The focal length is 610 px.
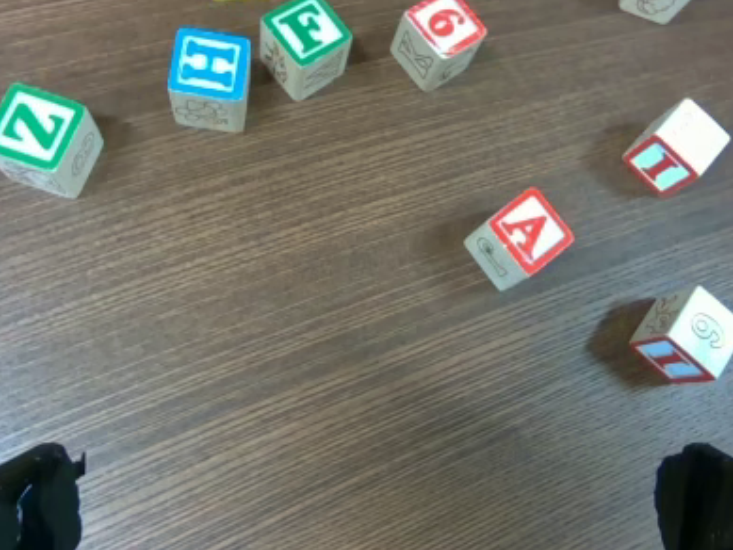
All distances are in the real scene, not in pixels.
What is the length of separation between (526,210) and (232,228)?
0.125m

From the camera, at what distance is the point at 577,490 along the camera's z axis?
26.2 centimetres

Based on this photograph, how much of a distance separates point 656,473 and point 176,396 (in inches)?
8.23

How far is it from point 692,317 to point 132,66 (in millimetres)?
268

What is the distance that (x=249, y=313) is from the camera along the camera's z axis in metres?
0.256

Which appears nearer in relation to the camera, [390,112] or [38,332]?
[38,332]

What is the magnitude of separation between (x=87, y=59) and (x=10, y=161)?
0.069 m

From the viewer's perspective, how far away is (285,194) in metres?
0.270

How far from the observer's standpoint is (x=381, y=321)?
10.42 inches

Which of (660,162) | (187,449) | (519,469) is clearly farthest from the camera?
(660,162)

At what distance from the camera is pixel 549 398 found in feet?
0.885

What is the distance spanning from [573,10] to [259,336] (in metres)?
0.240

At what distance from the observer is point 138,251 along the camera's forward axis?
0.254 m

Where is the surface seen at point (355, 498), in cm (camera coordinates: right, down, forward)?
(-0.4, 8.9, 24.6)

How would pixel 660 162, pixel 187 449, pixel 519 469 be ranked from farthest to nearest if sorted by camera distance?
pixel 660 162 > pixel 519 469 > pixel 187 449

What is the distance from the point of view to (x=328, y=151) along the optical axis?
0.279 m

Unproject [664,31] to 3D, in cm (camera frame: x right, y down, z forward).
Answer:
(16.6, -13.6, 33.2)

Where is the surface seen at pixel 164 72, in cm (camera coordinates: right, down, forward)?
(-9.0, -9.1, 27.3)

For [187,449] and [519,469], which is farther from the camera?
[519,469]

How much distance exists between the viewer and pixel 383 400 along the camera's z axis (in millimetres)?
257

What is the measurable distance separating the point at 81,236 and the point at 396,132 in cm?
14.5

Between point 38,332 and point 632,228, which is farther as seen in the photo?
point 632,228

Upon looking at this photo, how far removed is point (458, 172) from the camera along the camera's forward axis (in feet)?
0.945
